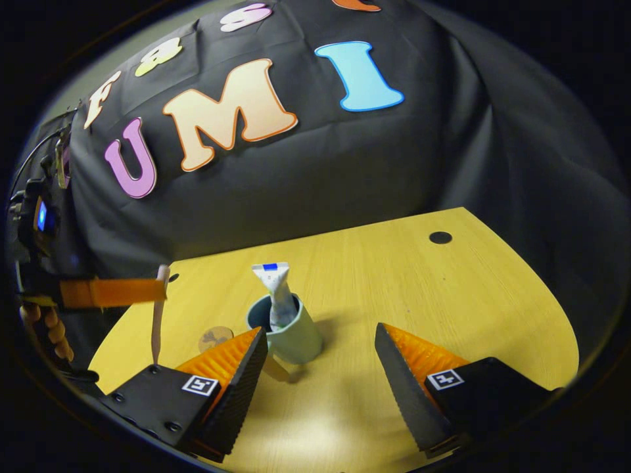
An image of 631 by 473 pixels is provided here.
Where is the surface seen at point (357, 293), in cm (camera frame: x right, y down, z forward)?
(7.4, 11.4, 35.5)

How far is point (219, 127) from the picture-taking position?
45.7 cm

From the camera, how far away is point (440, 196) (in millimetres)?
529

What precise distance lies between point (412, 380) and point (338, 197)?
20.84 inches

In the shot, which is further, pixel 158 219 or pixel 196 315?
pixel 158 219

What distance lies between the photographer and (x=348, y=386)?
0.646ft

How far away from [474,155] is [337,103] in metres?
0.42

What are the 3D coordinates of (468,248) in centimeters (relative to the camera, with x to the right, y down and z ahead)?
(31.5, 2.6, 35.2)

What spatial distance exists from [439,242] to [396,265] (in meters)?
0.12

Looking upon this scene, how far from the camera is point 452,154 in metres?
0.46

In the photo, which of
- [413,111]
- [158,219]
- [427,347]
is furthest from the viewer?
[158,219]

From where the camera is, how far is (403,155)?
477 mm

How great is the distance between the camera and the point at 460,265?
1.057ft

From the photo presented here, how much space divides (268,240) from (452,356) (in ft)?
2.04

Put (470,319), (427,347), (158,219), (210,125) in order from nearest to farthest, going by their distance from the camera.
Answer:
1. (427,347)
2. (470,319)
3. (210,125)
4. (158,219)

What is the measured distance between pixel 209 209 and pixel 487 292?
73.6 centimetres

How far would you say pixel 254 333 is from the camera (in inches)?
5.15

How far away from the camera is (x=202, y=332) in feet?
1.15

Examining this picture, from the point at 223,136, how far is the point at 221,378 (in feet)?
1.95

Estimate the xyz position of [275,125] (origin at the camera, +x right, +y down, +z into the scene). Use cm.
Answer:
(-10.4, -32.0, 46.2)

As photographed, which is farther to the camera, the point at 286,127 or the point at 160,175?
the point at 160,175

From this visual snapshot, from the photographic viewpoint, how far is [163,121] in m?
0.42

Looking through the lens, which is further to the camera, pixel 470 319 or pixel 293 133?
pixel 293 133
